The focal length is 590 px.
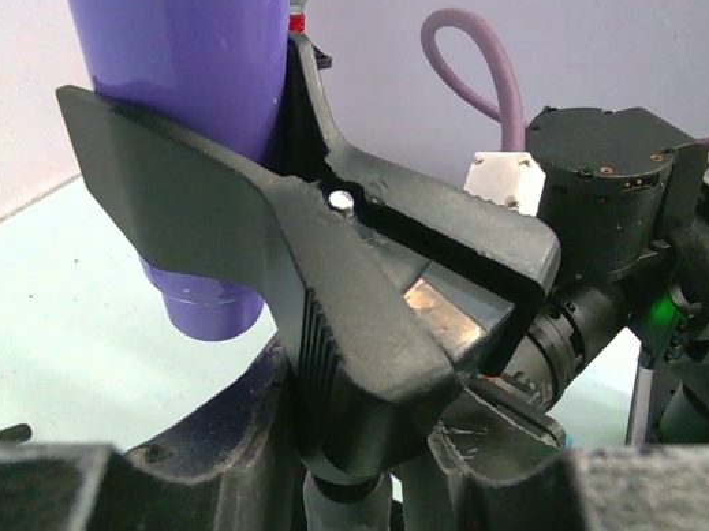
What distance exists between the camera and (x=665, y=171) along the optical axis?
21.1 cm

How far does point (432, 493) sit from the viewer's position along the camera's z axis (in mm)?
71

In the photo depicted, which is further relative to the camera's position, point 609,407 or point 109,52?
point 609,407

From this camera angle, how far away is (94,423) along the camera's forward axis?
1.547 feet

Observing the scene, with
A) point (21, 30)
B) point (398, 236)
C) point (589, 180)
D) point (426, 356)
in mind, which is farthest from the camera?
point (21, 30)

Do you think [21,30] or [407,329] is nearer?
[407,329]

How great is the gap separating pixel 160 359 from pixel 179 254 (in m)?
0.45

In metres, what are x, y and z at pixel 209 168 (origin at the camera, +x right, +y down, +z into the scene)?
(-0.022, -0.015, 0.090)

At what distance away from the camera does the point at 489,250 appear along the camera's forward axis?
8.8cm

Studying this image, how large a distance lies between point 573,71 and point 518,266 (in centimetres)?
63.1

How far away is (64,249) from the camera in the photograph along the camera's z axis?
655mm

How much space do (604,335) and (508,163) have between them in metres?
0.13

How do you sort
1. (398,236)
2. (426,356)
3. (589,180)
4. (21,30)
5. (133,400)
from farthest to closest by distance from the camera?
1. (21,30)
2. (133,400)
3. (589,180)
4. (398,236)
5. (426,356)

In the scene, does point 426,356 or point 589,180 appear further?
point 589,180

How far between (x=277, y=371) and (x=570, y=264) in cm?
16.2

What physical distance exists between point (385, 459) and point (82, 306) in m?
0.57

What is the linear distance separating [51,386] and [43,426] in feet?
0.14

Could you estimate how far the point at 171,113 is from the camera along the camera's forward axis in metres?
0.09

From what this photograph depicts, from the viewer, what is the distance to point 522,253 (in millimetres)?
89

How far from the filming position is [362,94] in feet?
2.52

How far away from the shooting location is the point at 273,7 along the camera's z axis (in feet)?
0.29

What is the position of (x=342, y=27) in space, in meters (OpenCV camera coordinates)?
(-0.015, -0.295, 0.730)

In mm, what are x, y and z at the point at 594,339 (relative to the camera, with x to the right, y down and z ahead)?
(104, 32, 253)
